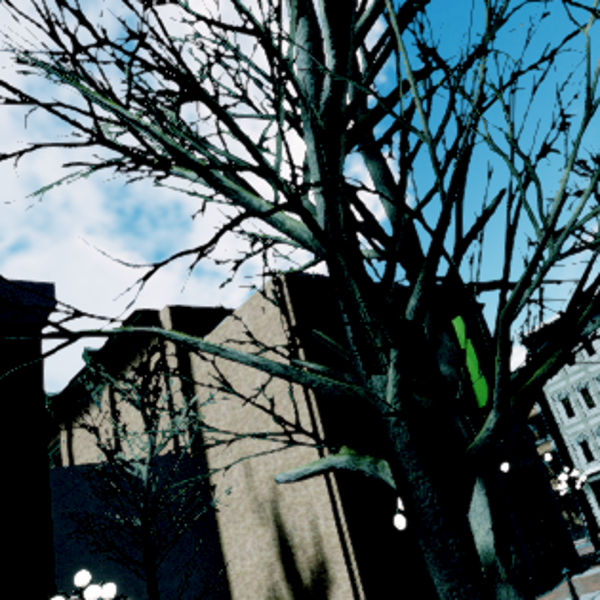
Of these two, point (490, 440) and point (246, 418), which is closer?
point (490, 440)

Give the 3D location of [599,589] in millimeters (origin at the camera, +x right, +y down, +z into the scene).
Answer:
(8092, 7834, 15653)

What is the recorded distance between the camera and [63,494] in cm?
2040

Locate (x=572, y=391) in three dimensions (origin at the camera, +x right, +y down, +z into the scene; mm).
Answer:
(18214, 6158, 38347)

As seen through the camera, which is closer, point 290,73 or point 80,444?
point 290,73

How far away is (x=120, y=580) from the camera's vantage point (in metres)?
20.1

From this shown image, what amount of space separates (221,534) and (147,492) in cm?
529

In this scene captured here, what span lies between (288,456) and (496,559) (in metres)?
16.6

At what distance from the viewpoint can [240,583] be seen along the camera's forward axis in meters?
20.9

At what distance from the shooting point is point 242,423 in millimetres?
21527

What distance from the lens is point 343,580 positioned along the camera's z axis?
55.7 feet

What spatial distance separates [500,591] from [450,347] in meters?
1.44

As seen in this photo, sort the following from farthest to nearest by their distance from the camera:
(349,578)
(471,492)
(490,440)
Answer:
(349,578) > (471,492) > (490,440)

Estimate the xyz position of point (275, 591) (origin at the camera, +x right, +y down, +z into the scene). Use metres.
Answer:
(-0.54, 8.73, 19.38)

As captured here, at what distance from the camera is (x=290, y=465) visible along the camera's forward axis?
63.1 ft

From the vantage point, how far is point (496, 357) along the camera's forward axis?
8.46 ft

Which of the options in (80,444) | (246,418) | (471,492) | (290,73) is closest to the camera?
(290,73)

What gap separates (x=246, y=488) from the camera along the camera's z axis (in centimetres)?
2103

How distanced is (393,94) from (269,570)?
1865 centimetres

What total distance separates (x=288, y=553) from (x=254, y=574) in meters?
2.00

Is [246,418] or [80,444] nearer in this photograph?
[246,418]

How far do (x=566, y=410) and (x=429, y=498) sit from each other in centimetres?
4063

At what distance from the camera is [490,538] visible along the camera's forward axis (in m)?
3.23
